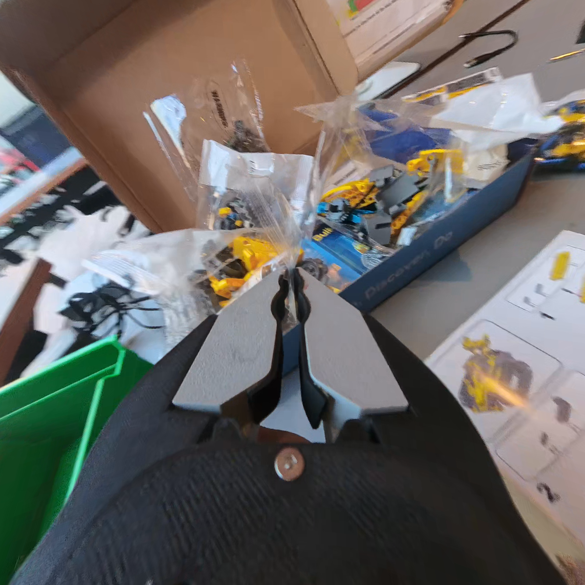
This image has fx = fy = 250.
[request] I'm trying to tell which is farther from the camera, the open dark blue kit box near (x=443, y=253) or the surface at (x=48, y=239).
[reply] the surface at (x=48, y=239)
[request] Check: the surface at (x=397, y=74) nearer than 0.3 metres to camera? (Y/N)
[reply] N
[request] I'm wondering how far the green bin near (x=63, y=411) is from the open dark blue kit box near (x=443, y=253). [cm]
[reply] 38.8 centimetres
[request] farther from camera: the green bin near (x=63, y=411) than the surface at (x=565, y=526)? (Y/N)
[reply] Y
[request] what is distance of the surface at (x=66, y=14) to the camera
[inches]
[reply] 10.0 inches
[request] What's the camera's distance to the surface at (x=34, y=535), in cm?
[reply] 23.1 centimetres
